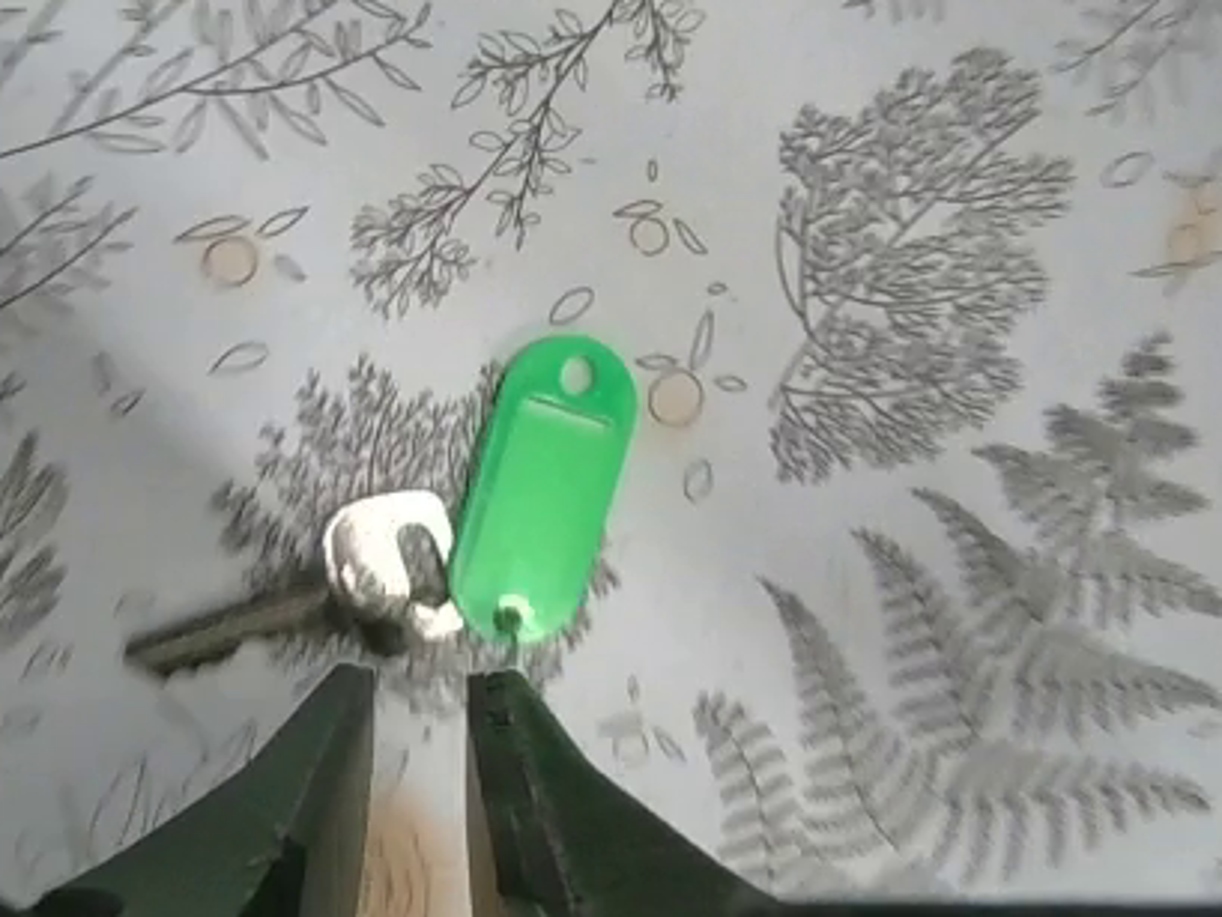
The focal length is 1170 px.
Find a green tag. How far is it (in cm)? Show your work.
Pixel: (557, 437)
Endpoints: (501, 638), (584, 338)
Size in the image = √((584 − 501)² + (638 − 338)²) = 311 px
True size ≈ 4.8 cm
Depth = focal length × true size ÷ size in the image = 1170 × 4.8 ÷ 311 = 18.1 cm
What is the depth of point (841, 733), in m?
0.20
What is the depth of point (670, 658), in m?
0.19
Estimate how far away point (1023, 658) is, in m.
0.20
